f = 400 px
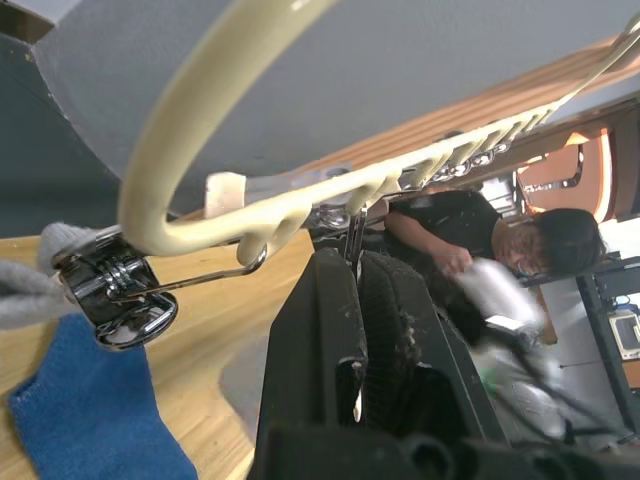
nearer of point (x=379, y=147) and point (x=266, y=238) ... Point (x=266, y=238)
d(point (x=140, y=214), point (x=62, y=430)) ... 10 inches
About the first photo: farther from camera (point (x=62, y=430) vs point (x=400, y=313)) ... Point (x=62, y=430)
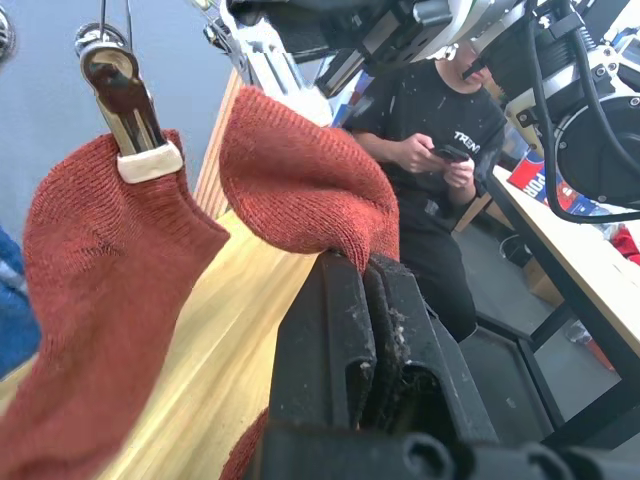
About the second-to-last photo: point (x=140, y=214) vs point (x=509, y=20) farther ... Point (x=509, y=20)
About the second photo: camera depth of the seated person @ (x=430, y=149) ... 37 inches
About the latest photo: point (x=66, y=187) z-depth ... 5 inches
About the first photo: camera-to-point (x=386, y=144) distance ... 19 inches
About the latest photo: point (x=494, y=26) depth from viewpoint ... 9 inches
